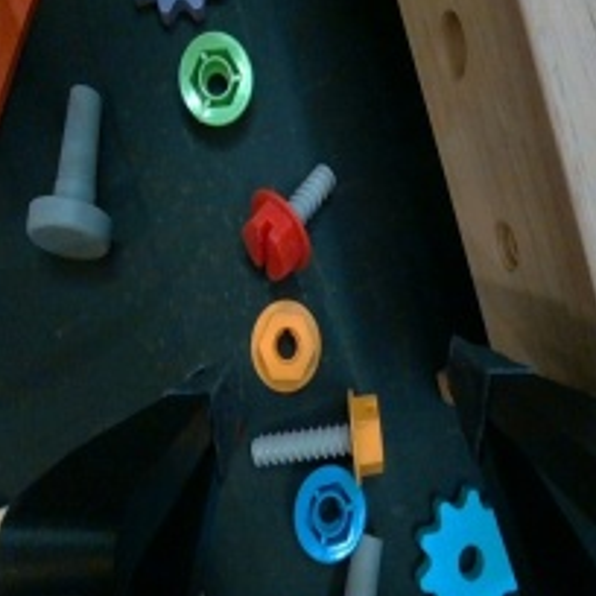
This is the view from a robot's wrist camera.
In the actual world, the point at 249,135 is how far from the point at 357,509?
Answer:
My estimate is 12.9 centimeters.
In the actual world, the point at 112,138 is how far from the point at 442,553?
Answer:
My estimate is 19.5 centimeters.
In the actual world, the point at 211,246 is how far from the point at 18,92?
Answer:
My estimate is 9.5 centimeters.
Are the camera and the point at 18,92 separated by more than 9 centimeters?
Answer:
Yes.
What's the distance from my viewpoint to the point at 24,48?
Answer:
The camera is 20.4 centimeters from the point at 24,48.
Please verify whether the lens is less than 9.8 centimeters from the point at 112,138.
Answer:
No.
